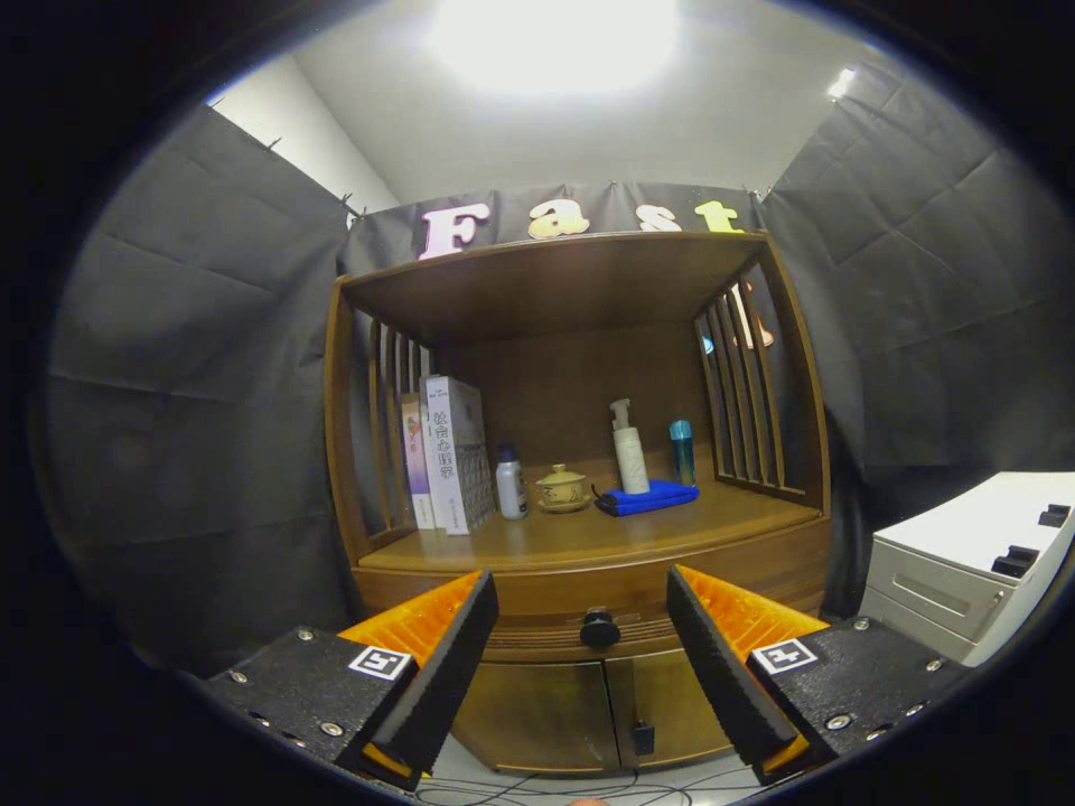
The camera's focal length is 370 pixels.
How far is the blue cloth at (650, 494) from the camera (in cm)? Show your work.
Physical span ≈ 14.2 cm
Edge pixels: (597, 505), (691, 487)
Span in the image = √((691 - 597)² + (505 - 487)²) = 96 px
Depth = focal length × physical span / span in the image = 370 × 14.2 / 96 = 54.7 cm
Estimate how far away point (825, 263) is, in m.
0.959
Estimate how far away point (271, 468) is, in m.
0.662
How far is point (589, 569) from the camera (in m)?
0.315
